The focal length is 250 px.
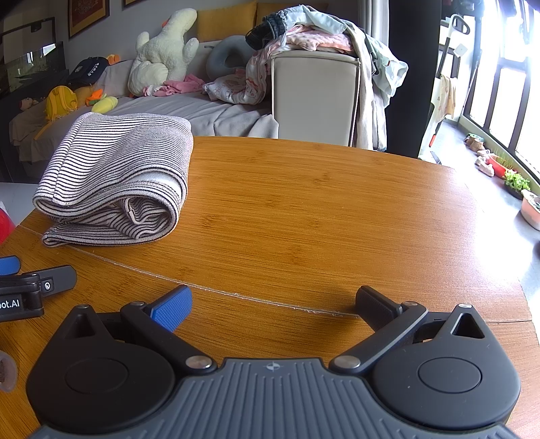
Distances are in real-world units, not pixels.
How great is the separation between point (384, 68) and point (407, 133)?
0.448 m

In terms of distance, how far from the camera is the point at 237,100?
2.535ft

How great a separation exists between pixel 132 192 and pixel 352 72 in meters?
0.619

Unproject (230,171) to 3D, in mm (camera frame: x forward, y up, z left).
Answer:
(281, 66, 48)

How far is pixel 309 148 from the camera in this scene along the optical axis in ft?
1.088

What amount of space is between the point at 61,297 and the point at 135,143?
0.507ft

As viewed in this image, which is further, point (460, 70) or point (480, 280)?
point (460, 70)

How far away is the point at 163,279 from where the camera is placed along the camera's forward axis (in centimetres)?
16.6

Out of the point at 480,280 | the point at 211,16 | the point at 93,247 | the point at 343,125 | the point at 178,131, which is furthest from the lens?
the point at 211,16

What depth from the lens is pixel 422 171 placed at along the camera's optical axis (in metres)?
0.293

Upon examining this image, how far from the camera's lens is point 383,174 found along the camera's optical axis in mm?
281

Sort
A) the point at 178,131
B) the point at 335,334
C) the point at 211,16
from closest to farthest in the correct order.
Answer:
the point at 335,334 → the point at 178,131 → the point at 211,16

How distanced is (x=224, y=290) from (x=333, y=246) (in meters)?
0.089

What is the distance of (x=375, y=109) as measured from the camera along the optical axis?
0.811m

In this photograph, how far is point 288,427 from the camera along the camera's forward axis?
0.114 feet

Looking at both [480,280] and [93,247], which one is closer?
[480,280]

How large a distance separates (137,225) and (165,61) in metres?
1.372

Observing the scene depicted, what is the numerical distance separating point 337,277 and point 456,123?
3.904 meters

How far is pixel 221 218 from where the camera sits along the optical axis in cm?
21.7

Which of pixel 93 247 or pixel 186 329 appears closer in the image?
pixel 186 329

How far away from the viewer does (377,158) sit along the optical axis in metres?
0.313

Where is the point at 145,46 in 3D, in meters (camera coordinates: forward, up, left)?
(1.074, 1.093, 0.760)

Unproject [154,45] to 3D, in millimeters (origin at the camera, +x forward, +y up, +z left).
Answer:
(1041, 1055, 681)
